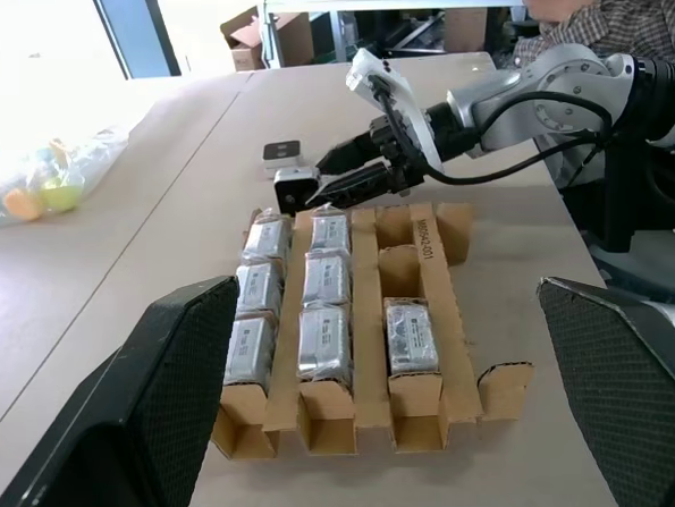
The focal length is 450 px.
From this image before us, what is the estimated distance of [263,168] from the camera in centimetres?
48.2

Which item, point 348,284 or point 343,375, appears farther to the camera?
point 348,284

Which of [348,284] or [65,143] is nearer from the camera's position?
[348,284]

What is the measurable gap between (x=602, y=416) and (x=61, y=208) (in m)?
0.498

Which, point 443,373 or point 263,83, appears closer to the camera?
point 443,373

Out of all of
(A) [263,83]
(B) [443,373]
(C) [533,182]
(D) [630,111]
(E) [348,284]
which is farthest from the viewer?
(A) [263,83]

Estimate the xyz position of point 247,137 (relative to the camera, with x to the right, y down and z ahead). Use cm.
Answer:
(-10.8, -13.9, 54.8)

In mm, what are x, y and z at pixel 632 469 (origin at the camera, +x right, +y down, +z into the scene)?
(46, 34, 68)

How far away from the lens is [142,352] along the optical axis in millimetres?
67

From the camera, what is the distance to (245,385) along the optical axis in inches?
8.88

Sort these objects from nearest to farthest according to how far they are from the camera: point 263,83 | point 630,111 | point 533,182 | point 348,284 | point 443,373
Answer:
point 443,373, point 348,284, point 630,111, point 533,182, point 263,83

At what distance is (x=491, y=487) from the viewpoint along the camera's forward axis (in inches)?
7.93

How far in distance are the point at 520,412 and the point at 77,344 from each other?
0.285 m

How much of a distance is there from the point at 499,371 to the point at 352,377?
72 millimetres

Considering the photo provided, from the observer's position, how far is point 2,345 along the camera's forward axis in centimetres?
31.3

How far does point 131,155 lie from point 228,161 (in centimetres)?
13.4

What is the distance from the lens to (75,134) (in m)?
0.478

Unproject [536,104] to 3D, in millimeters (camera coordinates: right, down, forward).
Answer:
(141, -106, 317)

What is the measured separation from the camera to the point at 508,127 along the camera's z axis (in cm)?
33.0

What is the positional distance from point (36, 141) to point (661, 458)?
0.528m

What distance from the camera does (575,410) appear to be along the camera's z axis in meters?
0.086

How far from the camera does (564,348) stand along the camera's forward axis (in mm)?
90
